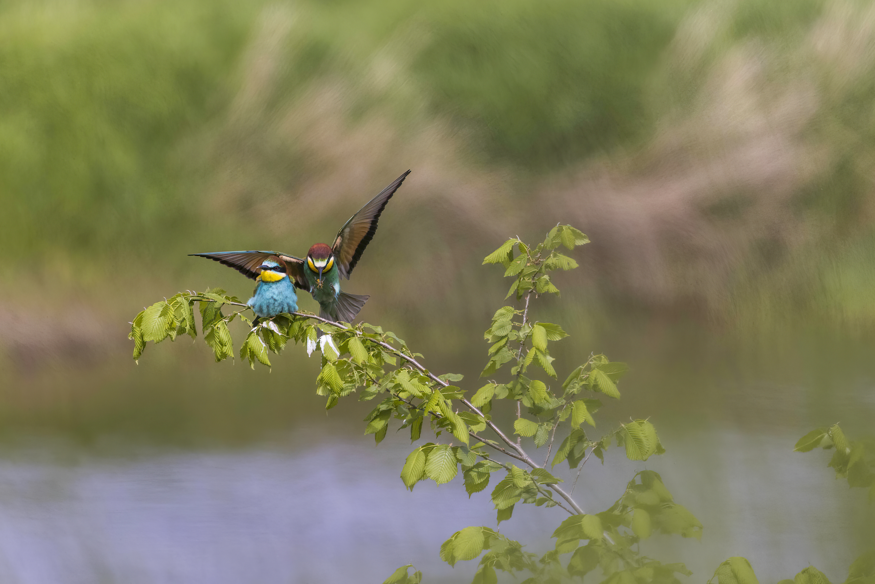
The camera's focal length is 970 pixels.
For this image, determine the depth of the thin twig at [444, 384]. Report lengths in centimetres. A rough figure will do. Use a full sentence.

From where the picture was taken, the thin twig at [444, 384] is about 129 centimetres away.

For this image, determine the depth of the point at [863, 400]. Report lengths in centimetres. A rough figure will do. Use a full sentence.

From where the picture was taken, the point at [863, 400] is about 179 centimetres away.

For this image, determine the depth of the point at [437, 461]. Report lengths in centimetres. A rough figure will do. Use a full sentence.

From where the picture was taken, the point at [437, 461] is about 120 centimetres away.

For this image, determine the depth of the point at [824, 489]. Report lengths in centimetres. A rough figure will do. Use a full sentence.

From where the picture was taken, the point at [824, 489] is about 179 centimetres away.

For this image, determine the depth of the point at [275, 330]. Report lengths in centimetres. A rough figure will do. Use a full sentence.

From where the picture was taken, the point at [275, 330] is about 126 centimetres away.

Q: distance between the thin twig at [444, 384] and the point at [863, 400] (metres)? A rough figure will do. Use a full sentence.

The real-world distance between the thin twig at [444, 384] and the point at [863, 400] is approximately 0.93 metres.

